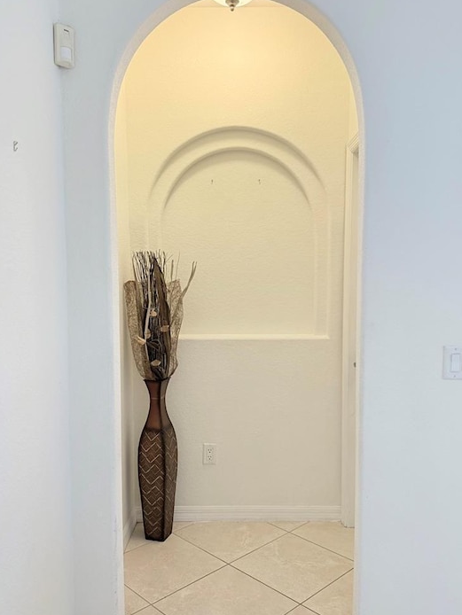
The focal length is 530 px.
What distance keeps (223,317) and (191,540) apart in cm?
117

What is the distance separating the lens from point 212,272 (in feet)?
9.57

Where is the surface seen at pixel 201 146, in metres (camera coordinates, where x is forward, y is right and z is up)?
(2.84, -0.15, 0.85)

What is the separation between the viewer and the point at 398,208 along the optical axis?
1758mm

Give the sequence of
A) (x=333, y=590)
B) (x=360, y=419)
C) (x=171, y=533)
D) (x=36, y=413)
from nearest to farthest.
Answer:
(x=36, y=413), (x=360, y=419), (x=333, y=590), (x=171, y=533)

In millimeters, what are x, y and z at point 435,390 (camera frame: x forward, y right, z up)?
(1796, 700, -283)

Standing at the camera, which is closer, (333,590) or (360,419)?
(360,419)

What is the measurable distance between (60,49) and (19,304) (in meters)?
0.84

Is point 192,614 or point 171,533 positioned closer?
point 192,614

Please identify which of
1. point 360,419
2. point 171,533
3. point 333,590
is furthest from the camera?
point 171,533

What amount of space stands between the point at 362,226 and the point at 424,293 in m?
0.31

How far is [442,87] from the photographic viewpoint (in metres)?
1.73

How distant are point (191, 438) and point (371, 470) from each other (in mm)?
1308

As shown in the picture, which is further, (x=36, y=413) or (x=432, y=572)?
(x=432, y=572)

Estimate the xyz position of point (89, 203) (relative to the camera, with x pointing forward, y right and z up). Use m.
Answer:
(1.77, -0.47, 0.34)

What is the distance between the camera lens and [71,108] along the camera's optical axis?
1749 millimetres

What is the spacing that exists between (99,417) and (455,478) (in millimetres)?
1239

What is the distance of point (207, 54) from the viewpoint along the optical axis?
275 cm

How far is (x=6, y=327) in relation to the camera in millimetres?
1338

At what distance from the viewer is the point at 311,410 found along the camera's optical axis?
289cm

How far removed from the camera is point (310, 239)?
114 inches

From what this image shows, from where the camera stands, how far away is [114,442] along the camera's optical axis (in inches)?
72.2

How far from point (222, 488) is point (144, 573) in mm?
658
